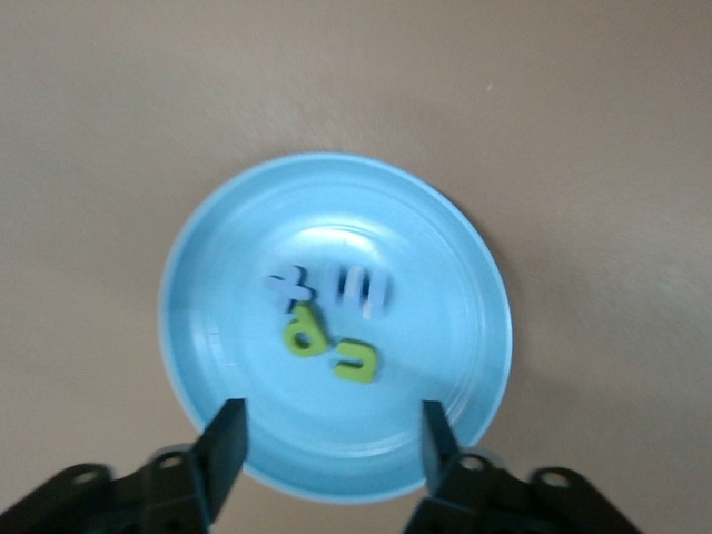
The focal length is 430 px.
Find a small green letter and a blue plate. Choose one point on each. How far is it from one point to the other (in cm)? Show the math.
Small green letter: at (305, 338), depth ≈ 25.9 cm
Blue plate: at (402, 280), depth ≈ 24.7 cm
Offset across the image ≈ 6.7 cm
Depth offset = 25.9 − 24.7 = 1.2 cm
Straight-line distance = √(offset across the image² + depth offset²) = √(6.7² + 1.2²) = 6.8 cm
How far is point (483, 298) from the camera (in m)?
0.231
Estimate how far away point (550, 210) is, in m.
0.232
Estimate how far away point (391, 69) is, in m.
0.234
